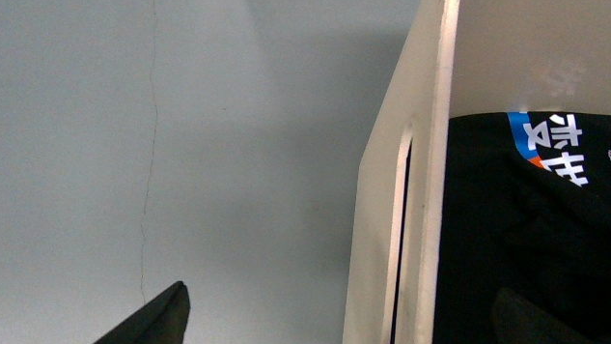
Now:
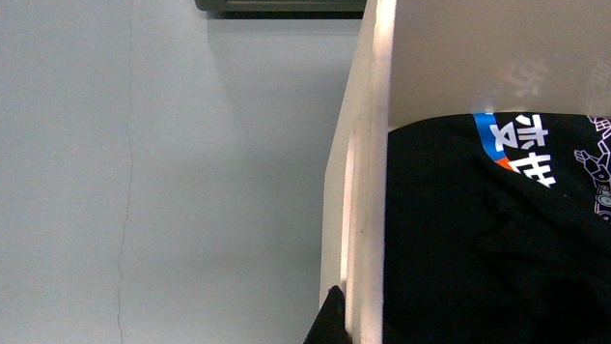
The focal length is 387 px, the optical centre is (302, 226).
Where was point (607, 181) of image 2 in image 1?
out of view
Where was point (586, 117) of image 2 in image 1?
out of view
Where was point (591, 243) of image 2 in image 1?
out of view
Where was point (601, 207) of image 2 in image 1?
out of view
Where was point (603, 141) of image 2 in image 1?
out of view
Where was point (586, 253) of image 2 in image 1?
out of view
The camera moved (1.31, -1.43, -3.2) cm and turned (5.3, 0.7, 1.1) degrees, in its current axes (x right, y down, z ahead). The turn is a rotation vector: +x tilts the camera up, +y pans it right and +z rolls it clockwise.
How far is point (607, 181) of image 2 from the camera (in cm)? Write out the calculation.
Same point in image 1: out of view, so can't triangulate
Depth by eye ≈ 25.3 cm
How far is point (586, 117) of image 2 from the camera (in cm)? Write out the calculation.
Same point in image 1: out of view, so can't triangulate
Depth by eye ≈ 26.6 cm
